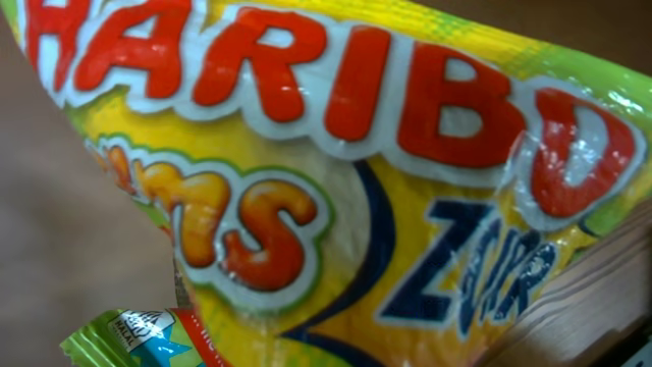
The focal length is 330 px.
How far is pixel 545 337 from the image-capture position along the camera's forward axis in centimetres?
41.7

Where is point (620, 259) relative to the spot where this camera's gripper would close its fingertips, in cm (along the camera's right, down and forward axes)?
(41.9, 7.4, 37.1)

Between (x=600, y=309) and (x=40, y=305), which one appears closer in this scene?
(x=40, y=305)

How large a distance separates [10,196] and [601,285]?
27.22 inches

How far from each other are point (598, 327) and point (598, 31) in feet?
1.451

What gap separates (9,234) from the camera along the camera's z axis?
0.289 metres

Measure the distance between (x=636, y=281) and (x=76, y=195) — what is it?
706mm

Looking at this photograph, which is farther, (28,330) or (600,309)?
(600,309)

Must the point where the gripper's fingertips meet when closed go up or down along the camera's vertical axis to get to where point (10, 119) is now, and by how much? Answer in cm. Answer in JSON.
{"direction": "up", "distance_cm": 9.3}

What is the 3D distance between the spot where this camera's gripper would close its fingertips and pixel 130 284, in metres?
0.287

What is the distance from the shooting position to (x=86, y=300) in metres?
0.297

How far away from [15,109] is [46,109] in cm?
2.3

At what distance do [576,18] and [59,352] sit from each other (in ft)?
2.512

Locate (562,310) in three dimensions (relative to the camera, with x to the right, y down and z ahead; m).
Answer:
(0.308, 0.166, 0.429)

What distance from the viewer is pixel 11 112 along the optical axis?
0.990 feet

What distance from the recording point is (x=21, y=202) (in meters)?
0.294

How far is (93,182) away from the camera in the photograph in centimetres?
31.1

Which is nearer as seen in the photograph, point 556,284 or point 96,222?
point 96,222

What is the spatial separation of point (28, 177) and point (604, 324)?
2.272ft

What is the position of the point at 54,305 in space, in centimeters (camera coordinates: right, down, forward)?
(-24.2, 10.8, 29.0)

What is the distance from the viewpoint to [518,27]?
0.470 metres

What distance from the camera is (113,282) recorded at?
30.4 cm

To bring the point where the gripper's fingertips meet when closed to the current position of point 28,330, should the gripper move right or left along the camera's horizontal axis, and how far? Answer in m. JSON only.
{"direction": "left", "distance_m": 0.258}

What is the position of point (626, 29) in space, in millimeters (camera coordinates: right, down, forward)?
(482, -250, 530)

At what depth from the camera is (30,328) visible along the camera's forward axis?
0.284 metres
